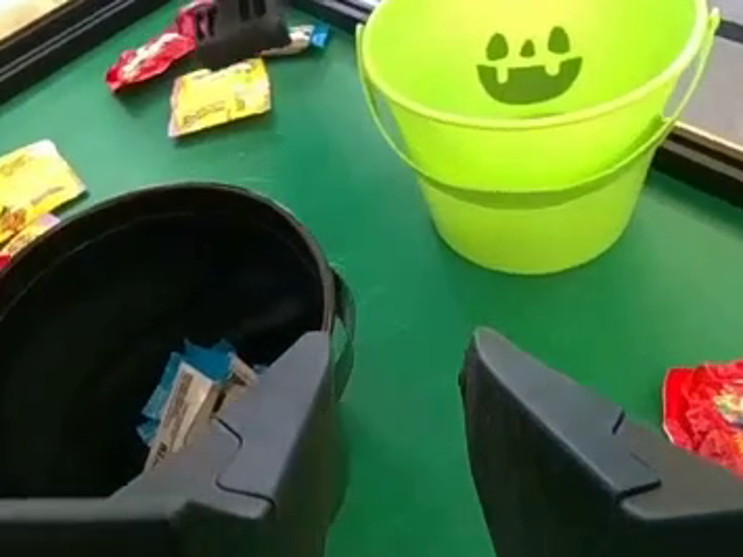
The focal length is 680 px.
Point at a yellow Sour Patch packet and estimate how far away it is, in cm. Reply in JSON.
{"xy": [218, 97], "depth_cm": 50.8}
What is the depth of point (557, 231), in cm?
31.9
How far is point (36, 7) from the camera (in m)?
0.668
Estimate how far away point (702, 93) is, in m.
1.631
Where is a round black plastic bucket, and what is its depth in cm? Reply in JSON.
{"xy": [187, 262], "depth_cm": 30.4}
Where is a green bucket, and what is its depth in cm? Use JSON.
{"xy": [530, 47], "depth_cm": 38.1}
